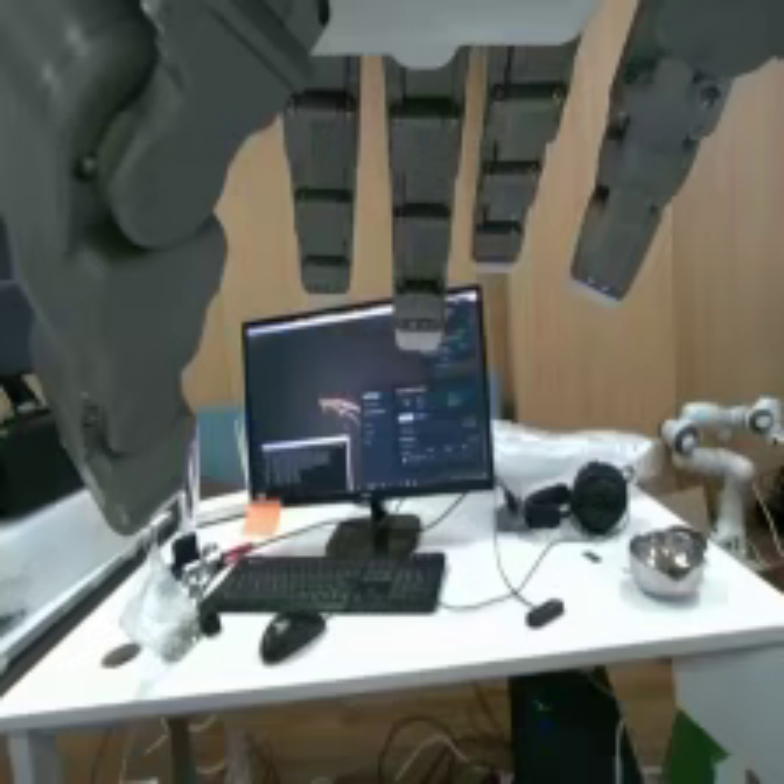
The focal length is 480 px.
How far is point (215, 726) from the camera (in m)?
1.810
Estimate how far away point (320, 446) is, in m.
1.074
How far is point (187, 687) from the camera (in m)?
0.711
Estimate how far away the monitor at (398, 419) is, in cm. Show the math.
True span ≈ 53.6 cm
Edges: (250, 429), (488, 414)
Span in pixels = √((488 - 250)² + (429 - 414)²) = 238 px
Depth = focal length · true span / span in pixels = 480 · 53.6 / 238 = 108.1 cm
